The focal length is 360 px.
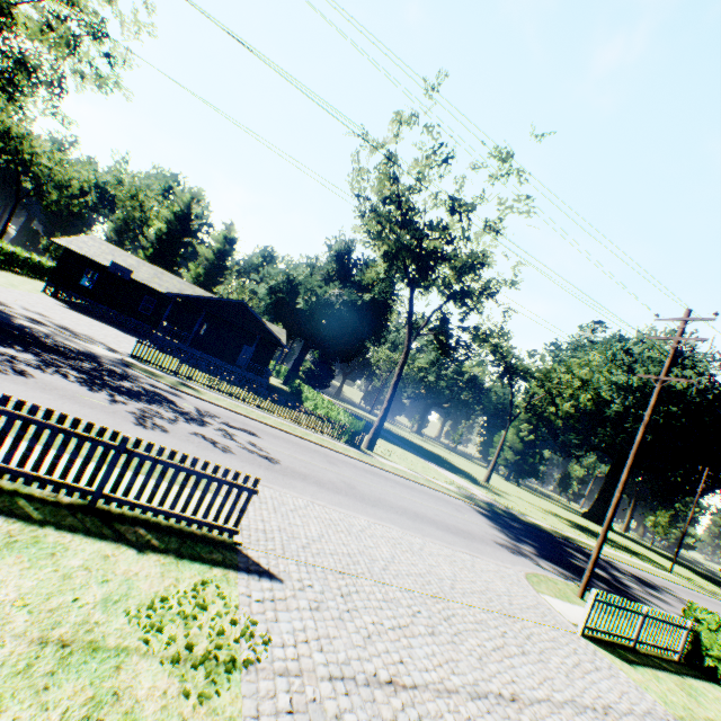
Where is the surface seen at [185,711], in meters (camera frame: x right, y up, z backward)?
(-1.72, -3.45, -3.54)

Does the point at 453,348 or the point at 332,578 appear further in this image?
the point at 453,348

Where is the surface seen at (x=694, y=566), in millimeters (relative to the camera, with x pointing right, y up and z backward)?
(72851, -44841, -78625)

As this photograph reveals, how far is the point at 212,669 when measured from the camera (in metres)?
4.10

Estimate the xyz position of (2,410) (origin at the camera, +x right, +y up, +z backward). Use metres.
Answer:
(-5.40, -0.76, -5.44)

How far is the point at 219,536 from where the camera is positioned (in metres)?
6.64

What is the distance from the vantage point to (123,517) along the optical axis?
600 centimetres

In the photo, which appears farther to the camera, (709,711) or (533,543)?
(533,543)

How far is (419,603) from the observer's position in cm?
776

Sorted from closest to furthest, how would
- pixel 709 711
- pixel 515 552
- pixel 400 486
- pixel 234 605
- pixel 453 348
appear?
pixel 234 605 → pixel 709 711 → pixel 515 552 → pixel 400 486 → pixel 453 348

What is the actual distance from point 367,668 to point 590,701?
523 centimetres

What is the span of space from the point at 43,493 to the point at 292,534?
4606 millimetres

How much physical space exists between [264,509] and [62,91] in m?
26.9

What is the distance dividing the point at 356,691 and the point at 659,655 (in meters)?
12.7

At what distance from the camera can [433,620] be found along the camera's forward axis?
733 centimetres

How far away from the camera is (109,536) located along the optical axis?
5.46 m

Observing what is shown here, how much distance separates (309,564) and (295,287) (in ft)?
152

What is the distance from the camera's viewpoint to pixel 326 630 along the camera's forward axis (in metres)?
5.60

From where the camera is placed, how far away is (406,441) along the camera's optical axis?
5450 cm

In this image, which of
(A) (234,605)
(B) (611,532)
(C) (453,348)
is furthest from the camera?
(B) (611,532)

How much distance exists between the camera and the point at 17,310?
18953mm

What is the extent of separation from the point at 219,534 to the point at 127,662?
9.60ft

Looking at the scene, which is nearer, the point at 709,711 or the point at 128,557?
the point at 128,557
